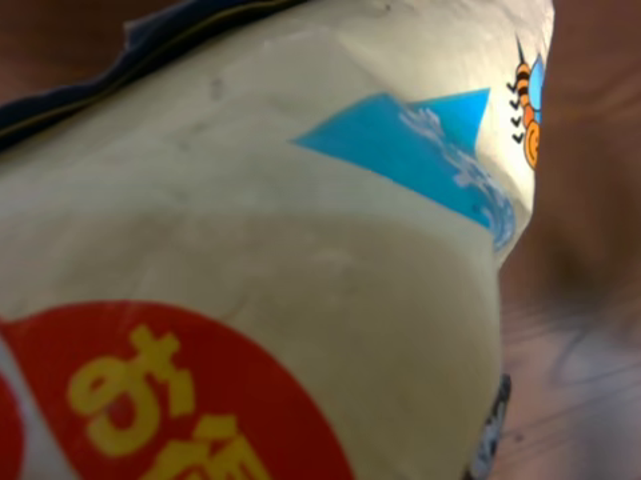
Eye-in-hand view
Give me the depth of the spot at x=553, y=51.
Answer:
31.9 cm
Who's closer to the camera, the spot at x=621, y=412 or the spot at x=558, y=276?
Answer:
The spot at x=558, y=276
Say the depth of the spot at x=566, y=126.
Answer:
33.3 cm
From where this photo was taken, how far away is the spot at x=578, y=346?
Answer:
37.2 cm
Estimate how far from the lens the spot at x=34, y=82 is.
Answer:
19.8 cm
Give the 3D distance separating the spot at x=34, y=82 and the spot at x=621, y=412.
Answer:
53.2 cm
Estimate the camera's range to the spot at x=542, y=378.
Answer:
35.8 cm
